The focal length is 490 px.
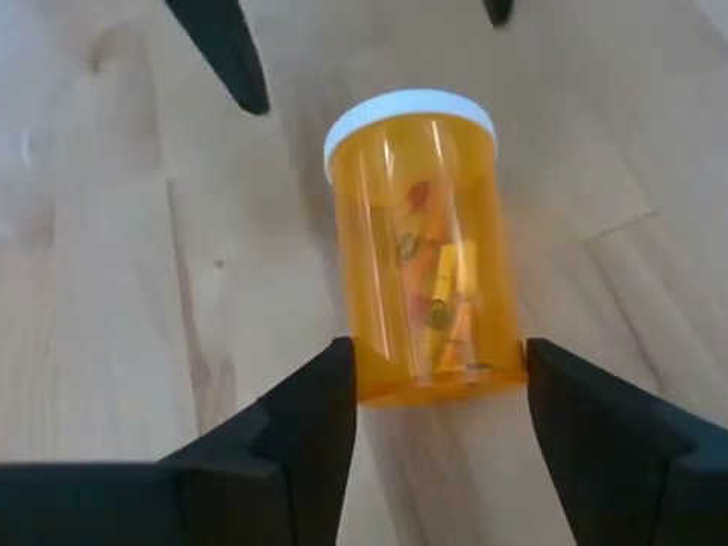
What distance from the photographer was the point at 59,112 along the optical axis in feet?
0.70

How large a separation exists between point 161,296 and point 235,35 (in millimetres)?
85

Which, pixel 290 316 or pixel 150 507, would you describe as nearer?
pixel 150 507

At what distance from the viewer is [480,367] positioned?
9.4 cm

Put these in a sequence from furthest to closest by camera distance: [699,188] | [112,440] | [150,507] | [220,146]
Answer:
[220,146] > [112,440] > [699,188] > [150,507]

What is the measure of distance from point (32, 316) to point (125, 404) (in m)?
0.05

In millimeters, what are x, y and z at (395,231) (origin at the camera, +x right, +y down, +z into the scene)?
(7, -9, 104)

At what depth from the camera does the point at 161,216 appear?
174 mm

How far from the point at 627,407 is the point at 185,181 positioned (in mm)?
157

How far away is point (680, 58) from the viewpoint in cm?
13.9

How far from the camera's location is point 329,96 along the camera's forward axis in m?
0.17

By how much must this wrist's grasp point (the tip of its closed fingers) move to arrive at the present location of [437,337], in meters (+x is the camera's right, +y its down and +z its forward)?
(-0.004, -0.007, -0.012)

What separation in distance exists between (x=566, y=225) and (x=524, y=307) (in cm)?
2.6

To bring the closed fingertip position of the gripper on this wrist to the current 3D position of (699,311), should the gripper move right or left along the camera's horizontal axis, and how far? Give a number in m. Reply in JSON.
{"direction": "right", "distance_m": 0.063}

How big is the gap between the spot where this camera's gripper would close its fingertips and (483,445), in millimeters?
25

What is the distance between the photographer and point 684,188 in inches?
4.89

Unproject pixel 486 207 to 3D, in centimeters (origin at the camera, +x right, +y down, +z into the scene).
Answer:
(2.7, -1.5, 10.7)

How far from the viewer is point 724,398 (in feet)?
0.34

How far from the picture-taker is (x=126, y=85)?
0.678 ft

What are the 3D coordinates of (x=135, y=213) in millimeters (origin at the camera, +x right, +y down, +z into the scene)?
(-80, -21, 178)

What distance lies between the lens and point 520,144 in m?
0.14

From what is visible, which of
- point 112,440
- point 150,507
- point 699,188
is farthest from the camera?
point 112,440

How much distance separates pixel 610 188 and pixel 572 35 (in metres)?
0.06

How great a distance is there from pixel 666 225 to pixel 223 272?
128 mm

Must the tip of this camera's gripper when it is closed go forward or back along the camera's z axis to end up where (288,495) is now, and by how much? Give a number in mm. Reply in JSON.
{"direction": "back", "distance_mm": 47}

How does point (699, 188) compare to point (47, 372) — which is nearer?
point (699, 188)

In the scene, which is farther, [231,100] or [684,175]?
[231,100]
